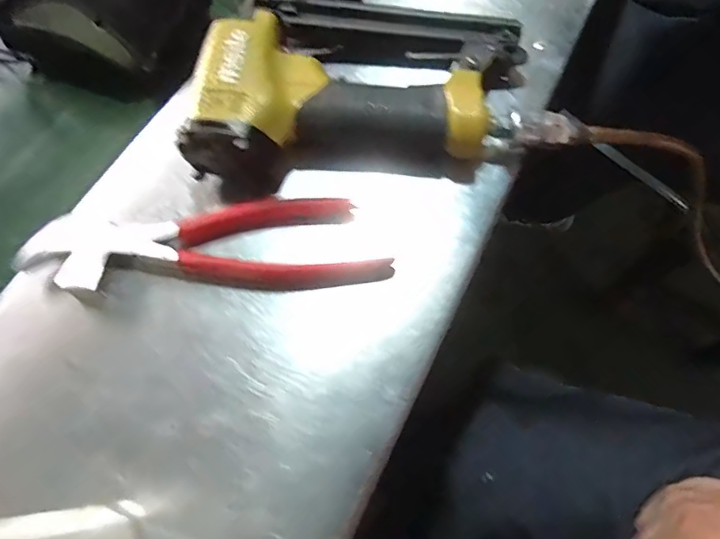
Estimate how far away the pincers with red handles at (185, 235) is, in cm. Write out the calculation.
Opposite edges: (54, 273), (392, 259)
Actual size ≈ 18.6 cm
Size in the image = √((392 - 54)² + (273 - 259)²) = 338 px
Focal length ≈ 510 px
Depth = focal length · actual size / size in the image = 510 · 18.6 / 338 = 28.1 cm
